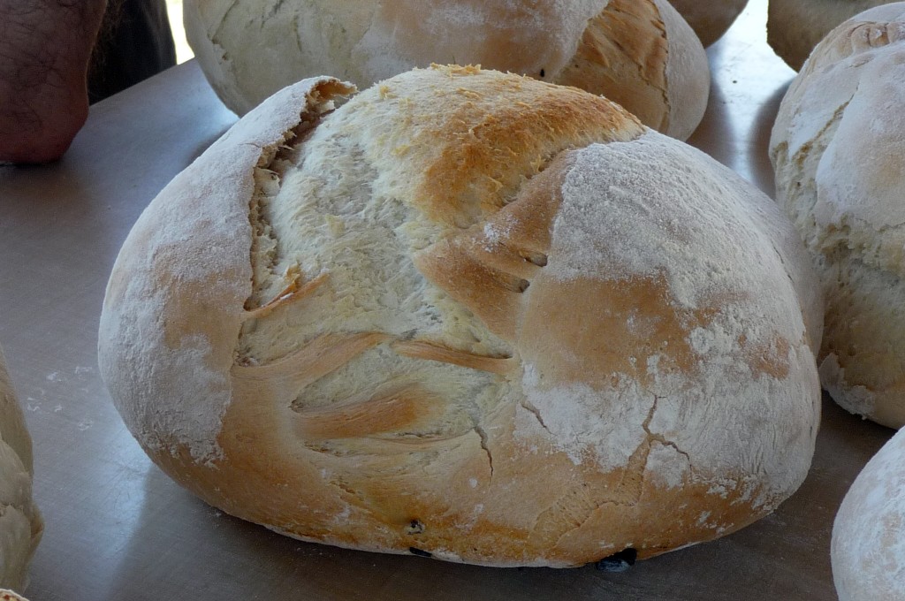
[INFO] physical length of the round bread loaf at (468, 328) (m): 0.310
